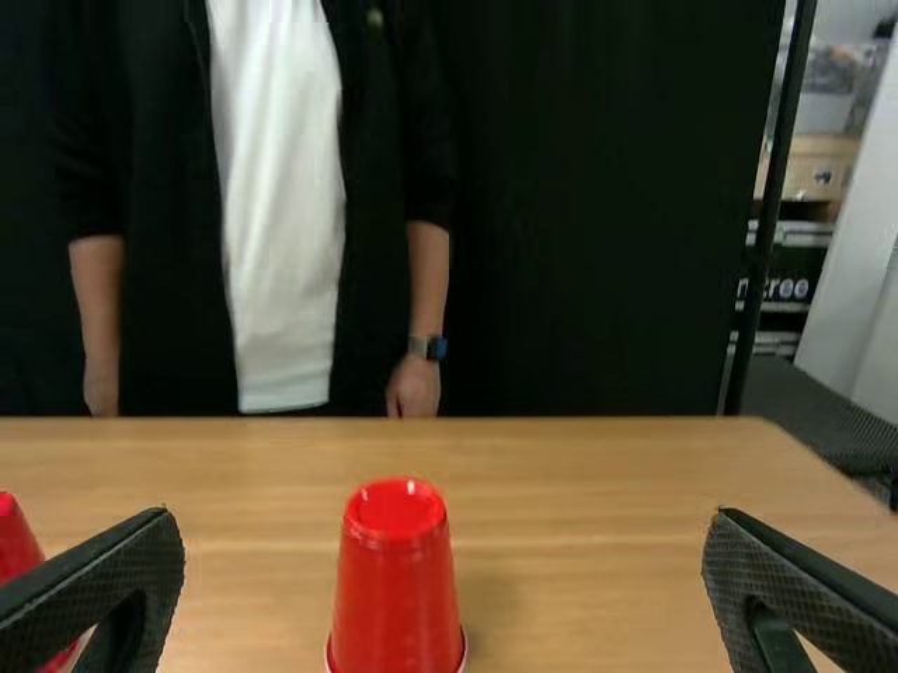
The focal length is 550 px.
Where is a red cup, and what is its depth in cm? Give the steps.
Position in the image: (397, 624)
Opposite edges: (338, 576), (452, 576)
Span in pixels = 452 - 338 = 114 px
Real span ≈ 6.9 cm
Distance = focal length × real span / span in pixels = 550 × 6.9 / 114 = 33.3 cm
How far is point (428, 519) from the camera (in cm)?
32.3
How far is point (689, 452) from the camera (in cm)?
61.6
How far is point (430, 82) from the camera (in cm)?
67.0
